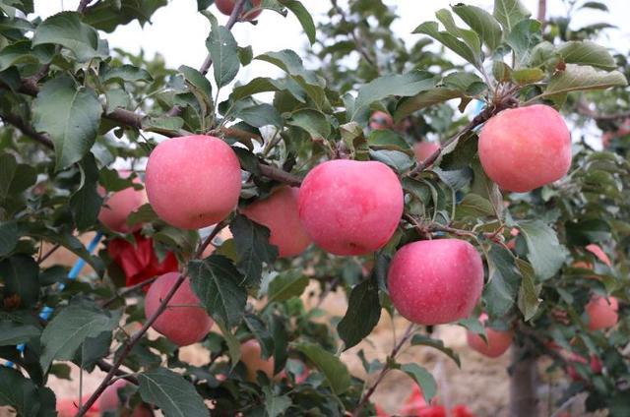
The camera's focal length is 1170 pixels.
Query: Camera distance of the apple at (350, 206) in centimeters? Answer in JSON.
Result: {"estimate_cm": 89.2}
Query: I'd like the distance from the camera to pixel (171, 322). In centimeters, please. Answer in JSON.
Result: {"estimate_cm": 106.2}
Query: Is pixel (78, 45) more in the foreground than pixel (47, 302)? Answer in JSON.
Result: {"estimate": true}
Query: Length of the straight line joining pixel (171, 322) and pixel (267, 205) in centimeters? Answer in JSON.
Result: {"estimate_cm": 15.2}
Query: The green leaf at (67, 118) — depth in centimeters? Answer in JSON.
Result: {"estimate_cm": 92.1}
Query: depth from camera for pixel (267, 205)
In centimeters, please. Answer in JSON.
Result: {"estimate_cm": 100.1}
